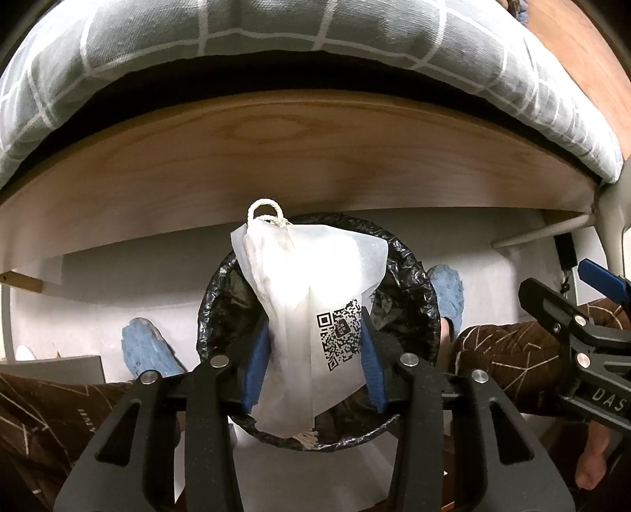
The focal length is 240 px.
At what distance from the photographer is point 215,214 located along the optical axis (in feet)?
0.78

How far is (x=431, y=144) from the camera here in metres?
0.17

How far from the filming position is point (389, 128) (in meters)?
0.15

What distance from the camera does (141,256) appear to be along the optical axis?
1.535ft

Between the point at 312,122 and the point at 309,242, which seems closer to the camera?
the point at 309,242

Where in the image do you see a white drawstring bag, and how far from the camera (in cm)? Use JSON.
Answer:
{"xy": [311, 310], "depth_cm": 9.5}

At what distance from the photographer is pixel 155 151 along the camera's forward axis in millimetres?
124

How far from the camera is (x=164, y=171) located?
148mm

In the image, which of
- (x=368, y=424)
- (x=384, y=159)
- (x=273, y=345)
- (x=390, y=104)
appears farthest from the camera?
(x=368, y=424)

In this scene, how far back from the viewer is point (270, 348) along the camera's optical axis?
0.09m

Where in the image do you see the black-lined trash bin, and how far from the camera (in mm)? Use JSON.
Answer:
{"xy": [414, 283], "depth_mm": 271}

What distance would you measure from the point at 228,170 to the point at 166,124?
0.219 feet

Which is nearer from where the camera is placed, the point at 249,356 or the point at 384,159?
the point at 249,356

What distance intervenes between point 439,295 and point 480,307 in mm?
209

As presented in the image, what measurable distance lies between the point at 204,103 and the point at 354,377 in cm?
16.3

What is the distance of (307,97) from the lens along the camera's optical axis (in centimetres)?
11.8

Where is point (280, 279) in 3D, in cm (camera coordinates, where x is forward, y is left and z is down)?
(9.6, 1.3, 0.8)

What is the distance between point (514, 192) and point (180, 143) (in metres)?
0.43

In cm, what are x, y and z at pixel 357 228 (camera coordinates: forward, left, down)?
(27.8, -5.1, -3.5)
